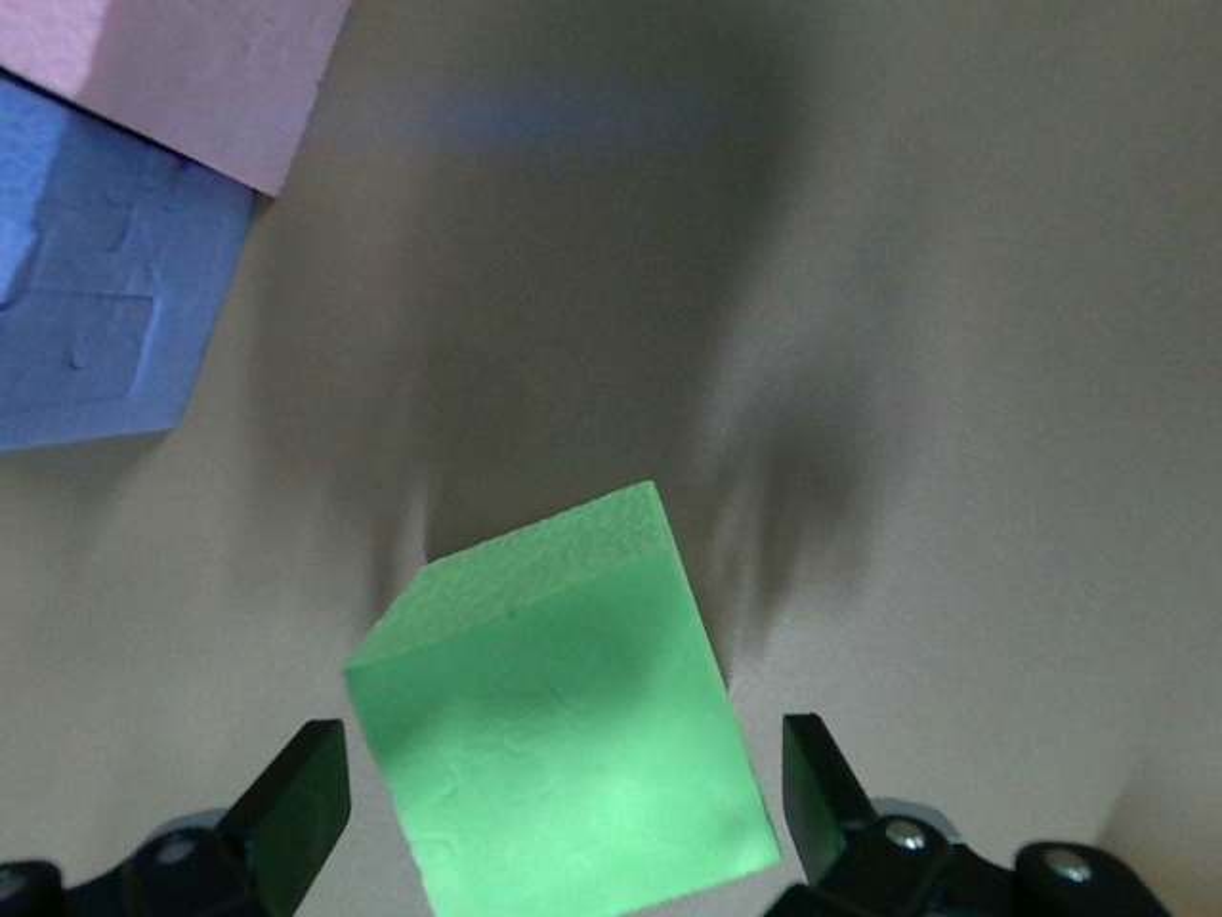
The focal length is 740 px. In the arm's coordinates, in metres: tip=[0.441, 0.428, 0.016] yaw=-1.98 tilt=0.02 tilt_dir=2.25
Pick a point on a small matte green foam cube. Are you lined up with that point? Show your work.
Small matte green foam cube: pixel (541, 702)
Spot straight below the gripper: (566, 730)
Gap right in the image ≈ -0.001 m
Gap up in the image ≈ 0.027 m
Image right, in the arm's axes = (cos(yaw), sin(yaw)) = (cos(-1.98), sin(-1.98)) = (-0.398, -0.917)
Image up, in the arm's axes = (-sin(yaw), cos(yaw)) = (0.917, -0.398)
Move = gap right × image right + gap up × image up = -0.001 × (-0.398, -0.917) + 0.027 × (0.917, -0.398) = (0.025, -0.010) m
Target = tip + move = (0.441, 0.428) + (0.025, -0.010) = (0.466, 0.418) m
Length of the move = √(0.025² + (-0.010)²) = 0.027 m
Lined up (within 0.02 m)? 0.027 ≥ 0.02, so no
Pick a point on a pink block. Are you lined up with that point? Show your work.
Pink block: pixel (210, 77)
Spot straight below the gripper: (566, 730)
Gap right in the image ≈ -0.059 m
Gap up in the image ≈ 0.131 m
Image right, in the arm's axes = (cos(yaw), sin(yaw)) = (cos(-1.98), sin(-1.98)) = (-0.398, -0.917)
Image up, in the arm's axes = (-sin(yaw), cos(yaw)) = (0.917, -0.398)
Move = gap right × image right + gap up × image up = -0.059 × (-0.398, -0.917) + 0.131 × (0.917, -0.398) = (0.144, 0.002) m
Target = tip + move = (0.441, 0.428) + (0.144, 0.002) = (0.585, 0.430) m
Length of the move = √(0.144² + 0.002²) = 0.144 m
Lined up (within 0.02 m)? 0.144 ≥ 0.02, so no
